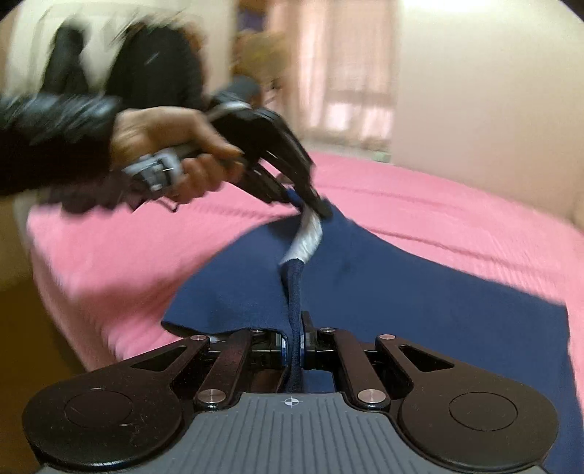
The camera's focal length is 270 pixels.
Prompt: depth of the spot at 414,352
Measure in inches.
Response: about 3 in

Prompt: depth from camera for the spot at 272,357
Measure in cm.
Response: about 10 cm

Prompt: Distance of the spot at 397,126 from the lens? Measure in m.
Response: about 1.31 m

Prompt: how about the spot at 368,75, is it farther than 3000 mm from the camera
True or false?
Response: false

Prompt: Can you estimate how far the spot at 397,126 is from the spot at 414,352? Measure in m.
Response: about 1.53 m

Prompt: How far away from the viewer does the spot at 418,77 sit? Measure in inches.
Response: about 45 in

